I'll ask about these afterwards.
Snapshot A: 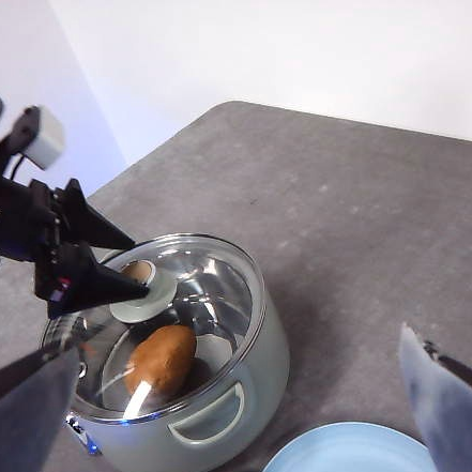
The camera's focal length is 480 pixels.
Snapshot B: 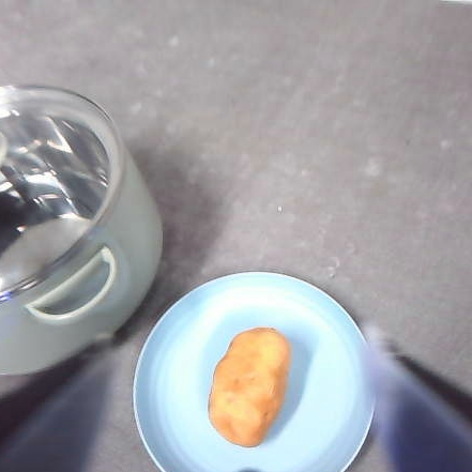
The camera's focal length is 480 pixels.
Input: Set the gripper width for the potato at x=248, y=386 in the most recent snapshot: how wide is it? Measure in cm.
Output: 5.7 cm.
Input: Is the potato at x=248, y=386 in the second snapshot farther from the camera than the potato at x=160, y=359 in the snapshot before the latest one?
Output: Nope.
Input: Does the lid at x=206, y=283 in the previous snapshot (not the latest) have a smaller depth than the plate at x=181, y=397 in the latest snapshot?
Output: Nope.
